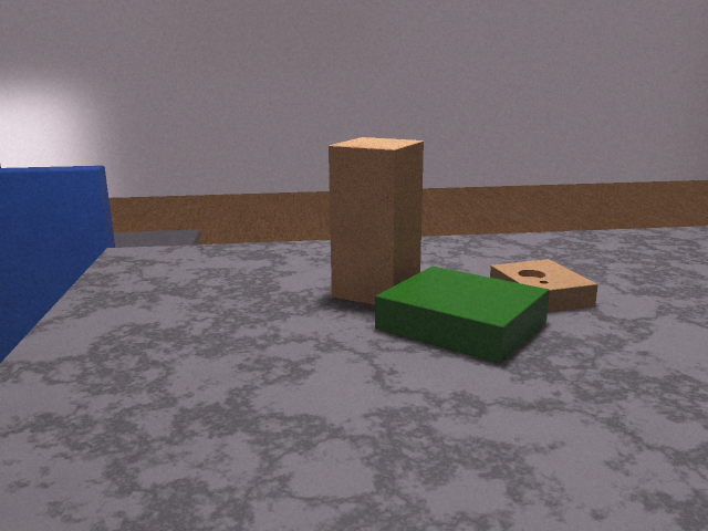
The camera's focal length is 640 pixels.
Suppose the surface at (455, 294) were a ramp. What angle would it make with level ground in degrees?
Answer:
0 deg
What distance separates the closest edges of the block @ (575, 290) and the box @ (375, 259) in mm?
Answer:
82 mm
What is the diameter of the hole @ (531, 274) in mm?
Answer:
30 mm
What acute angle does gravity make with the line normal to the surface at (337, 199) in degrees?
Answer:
90 deg
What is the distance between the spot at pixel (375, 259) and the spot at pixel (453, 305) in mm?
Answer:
115 mm
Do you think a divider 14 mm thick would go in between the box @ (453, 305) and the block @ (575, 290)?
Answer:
no
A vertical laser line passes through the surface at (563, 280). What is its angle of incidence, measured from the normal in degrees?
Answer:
0 deg
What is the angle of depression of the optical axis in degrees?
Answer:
18 deg
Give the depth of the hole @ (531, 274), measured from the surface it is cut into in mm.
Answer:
8 mm
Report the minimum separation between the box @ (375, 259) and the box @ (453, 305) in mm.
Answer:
14 mm
